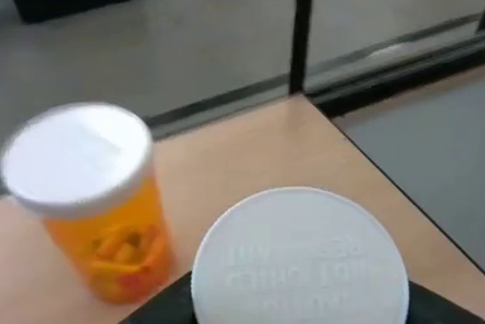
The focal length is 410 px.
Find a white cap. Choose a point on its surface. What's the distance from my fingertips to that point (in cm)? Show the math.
Where the fingertips would meet: pixel (291, 285), depth ≈ 11.0 cm
White cap: pixel (302, 292), depth ≈ 7.7 cm
Ahead = object depth - fingertip depth = 7.7 - 11.0 = -3.3 cm
Right of the fingertips ≈ -0.1 cm
Down from the fingertips ≈ -0.4 cm
Total distance = √(ahead² + right² + down²) = √((-3.3)² + (-0.1)² + (-0.4)²) = 3.3 cm
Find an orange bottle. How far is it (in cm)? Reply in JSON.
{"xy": [75, 167], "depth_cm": 12.0}
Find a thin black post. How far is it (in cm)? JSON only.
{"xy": [296, 72], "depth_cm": 23.9}
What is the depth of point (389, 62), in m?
0.324
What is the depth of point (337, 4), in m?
2.130
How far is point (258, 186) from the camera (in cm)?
20.1
